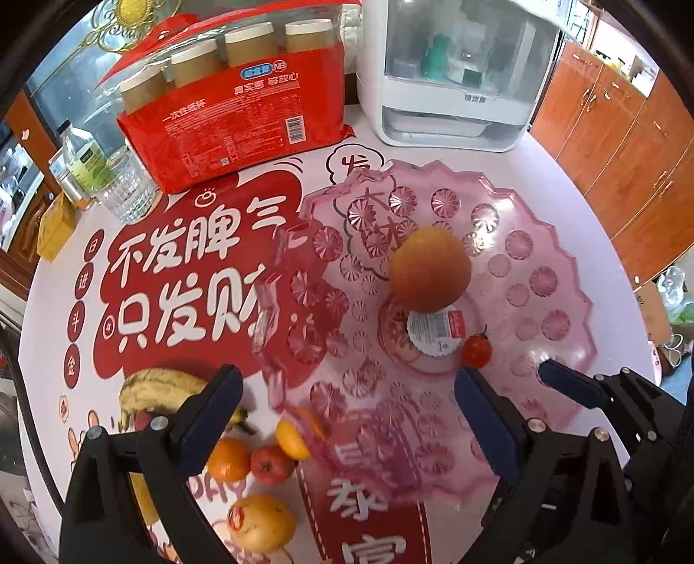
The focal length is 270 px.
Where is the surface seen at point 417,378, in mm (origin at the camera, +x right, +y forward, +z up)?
(61, 211, -70)

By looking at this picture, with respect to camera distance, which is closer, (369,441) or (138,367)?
(369,441)

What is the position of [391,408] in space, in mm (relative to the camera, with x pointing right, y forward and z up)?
(34, 185, -85)

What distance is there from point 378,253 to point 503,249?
126 millimetres

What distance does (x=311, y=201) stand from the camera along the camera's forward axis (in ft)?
0.66

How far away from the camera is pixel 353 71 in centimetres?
31.7

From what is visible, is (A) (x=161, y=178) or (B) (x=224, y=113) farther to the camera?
(A) (x=161, y=178)

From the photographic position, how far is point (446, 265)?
0.19 m

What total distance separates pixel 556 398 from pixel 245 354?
0.875 feet

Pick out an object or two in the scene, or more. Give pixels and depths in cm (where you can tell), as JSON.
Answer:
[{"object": "small red tomato", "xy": [476, 350], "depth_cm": 19.8}, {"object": "white appliance", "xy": [455, 73]}, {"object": "small red apple", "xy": [270, 464], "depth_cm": 16.2}, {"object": "large orange fruit", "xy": [429, 269], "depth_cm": 19.3}, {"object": "spotted banana", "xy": [160, 386], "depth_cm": 17.8}, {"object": "yellow pear", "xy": [262, 523]}]

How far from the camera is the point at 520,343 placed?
0.20 m

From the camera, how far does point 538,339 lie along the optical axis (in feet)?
0.62

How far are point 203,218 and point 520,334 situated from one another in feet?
1.22

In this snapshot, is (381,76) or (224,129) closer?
(381,76)

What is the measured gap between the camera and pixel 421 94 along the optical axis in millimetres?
238

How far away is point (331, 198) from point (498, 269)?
0.17 meters

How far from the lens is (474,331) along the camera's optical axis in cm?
22.5

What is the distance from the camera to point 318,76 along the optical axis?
0.23m
